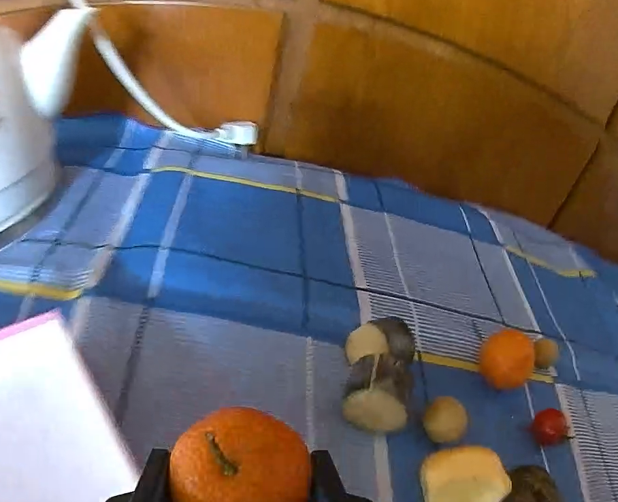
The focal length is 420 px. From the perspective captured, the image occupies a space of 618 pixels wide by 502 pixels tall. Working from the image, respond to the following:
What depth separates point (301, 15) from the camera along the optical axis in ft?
1.142

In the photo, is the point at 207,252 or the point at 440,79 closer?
the point at 207,252

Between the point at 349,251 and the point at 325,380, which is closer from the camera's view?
the point at 325,380

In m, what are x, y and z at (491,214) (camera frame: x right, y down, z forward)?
(0.212, -0.051, 0.455)

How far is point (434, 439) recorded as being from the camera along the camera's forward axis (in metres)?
0.208

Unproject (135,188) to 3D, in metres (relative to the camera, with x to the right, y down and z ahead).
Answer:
(-0.137, -0.056, 0.318)

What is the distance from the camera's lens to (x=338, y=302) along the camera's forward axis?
0.276 metres

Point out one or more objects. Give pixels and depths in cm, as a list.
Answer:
- orange tangerine [241, 478]: 8.3 cm
- blue checked tablecloth [241, 257]: 27.9 cm

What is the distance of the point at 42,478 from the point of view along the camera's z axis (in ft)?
0.437

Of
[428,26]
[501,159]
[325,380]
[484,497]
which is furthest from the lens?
[501,159]

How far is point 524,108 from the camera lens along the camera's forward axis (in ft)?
1.344

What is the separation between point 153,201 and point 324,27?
0.743 ft

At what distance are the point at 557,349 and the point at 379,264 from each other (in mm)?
165

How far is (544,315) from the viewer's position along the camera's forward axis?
1.144 ft

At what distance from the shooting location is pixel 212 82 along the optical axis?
379mm

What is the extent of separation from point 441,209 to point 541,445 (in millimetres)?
248

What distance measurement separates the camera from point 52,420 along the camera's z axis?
0.155m

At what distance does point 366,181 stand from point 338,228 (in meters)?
0.095
